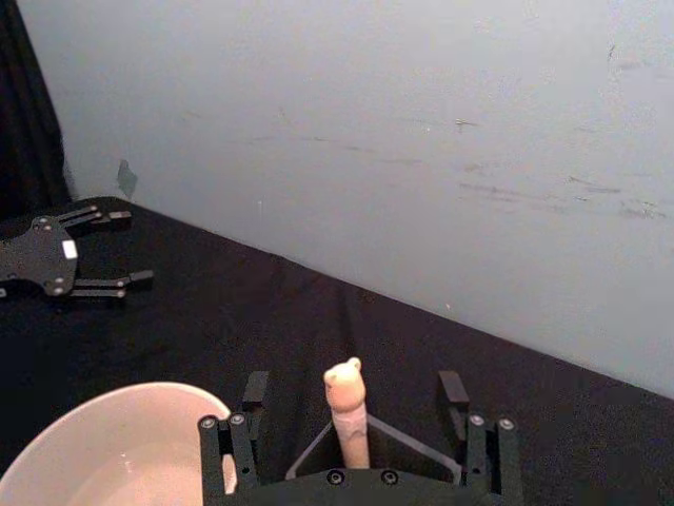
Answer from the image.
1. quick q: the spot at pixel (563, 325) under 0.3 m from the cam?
No
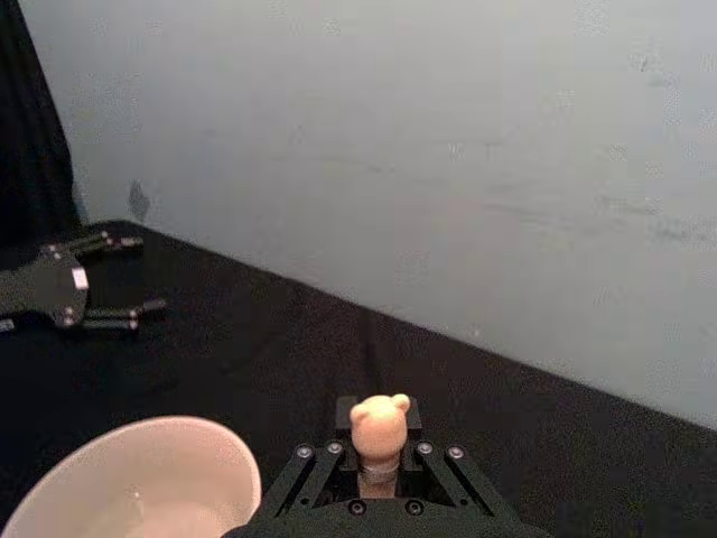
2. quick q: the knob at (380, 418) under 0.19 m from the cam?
Yes
